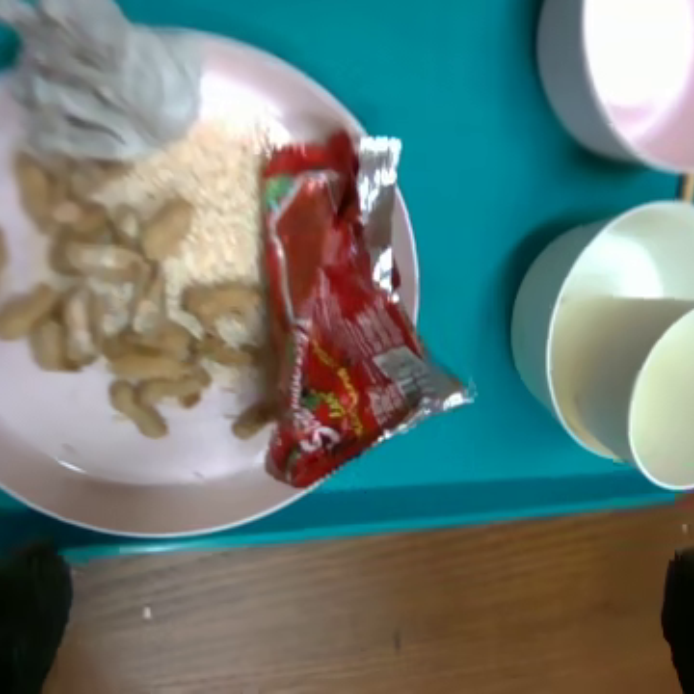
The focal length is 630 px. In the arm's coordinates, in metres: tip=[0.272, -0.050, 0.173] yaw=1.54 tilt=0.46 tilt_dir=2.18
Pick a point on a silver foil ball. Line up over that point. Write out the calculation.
Silver foil ball: at (99, 87)
Where the gripper would land: (210, 361)
Offset right in the image ~ -0.034 m
Offset up in the image ~ 0.092 m
Image right, in the arm's axes = (cos(yaw), sin(yaw)) = (cos(1.54), sin(1.54)) = (0.031, 1.000)
Image up, in the arm's axes = (-sin(yaw), cos(yaw)) = (-1.000, 0.031)
Move = offset right * image right + offset up * image up = -0.034 * (0.031, 1.000) + 0.092 * (-1.000, 0.031) = (-0.093, -0.031) m
Target = tip + move = (0.272, -0.050) + (-0.093, -0.031) = (0.179, -0.081) m
Length of the move = sqrt((-0.093)**2 + (-0.031)**2) = 0.098 m
Lined up to begin with (within 0.02 m)? 0.098 >= 0.02, so no
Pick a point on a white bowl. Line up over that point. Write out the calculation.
White bowl: at (579, 319)
Where the gripper would land: (210, 361)
Offset right in the image ~ 0.154 m
Offset up in the image ~ 0.014 m
Image right, in the arm's axes = (cos(yaw), sin(yaw)) = (cos(1.54), sin(1.54)) = (0.031, 1.000)
Image up, in the arm's axes = (-sin(yaw), cos(yaw)) = (-1.000, 0.031)
Move = offset right * image right + offset up * image up = 0.154 * (0.031, 1.000) + 0.014 * (-1.000, 0.031) = (-0.009, 0.154) m
Target = tip + move = (0.272, -0.050) + (-0.009, 0.154) = (0.263, 0.104) m
Length of the move = sqrt((-0.009)**2 + 0.154**2) = 0.154 m
Lined up to begin with (within 0.02 m)? 0.154 >= 0.02, so no
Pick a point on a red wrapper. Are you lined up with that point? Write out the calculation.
Red wrapper: at (338, 311)
Where the gripper would land: (210, 361)
Offset right in the image ~ 0.045 m
Offset up in the image ~ 0.020 m
Image right, in the arm's axes = (cos(yaw), sin(yaw)) = (cos(1.54), sin(1.54)) = (0.031, 1.000)
Image up, in the arm's axes = (-sin(yaw), cos(yaw)) = (-1.000, 0.031)
Move = offset right * image right + offset up * image up = 0.045 * (0.031, 1.000) + 0.020 * (-1.000, 0.031) = (-0.019, 0.046) m
Target = tip + move = (0.272, -0.050) + (-0.019, 0.046) = (0.253, -0.004) m
Length of the move = sqrt((-0.019)**2 + 0.046**2) = 0.050 m
Lined up (within 0.02 m)? 0.050 >= 0.02, so no
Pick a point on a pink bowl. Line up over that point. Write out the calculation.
Pink bowl: at (666, 68)
Where the gripper would land: (210, 361)
Offset right in the image ~ 0.222 m
Offset up in the image ~ 0.131 m
Image right, in the arm's axes = (cos(yaw), sin(yaw)) = (cos(1.54), sin(1.54)) = (0.031, 1.000)
Image up, in the arm's axes = (-sin(yaw), cos(yaw)) = (-1.000, 0.031)
Move = offset right * image right + offset up * image up = 0.222 * (0.031, 1.000) + 0.131 * (-1.000, 0.031) = (-0.124, 0.226) m
Target = tip + move = (0.272, -0.050) + (-0.124, 0.226) = (0.148, 0.176) m
Length of the move = sqrt((-0.124)**2 + 0.226**2) = 0.258 m
Lined up to begin with (within 0.02 m)? 0.258 >= 0.02, so no
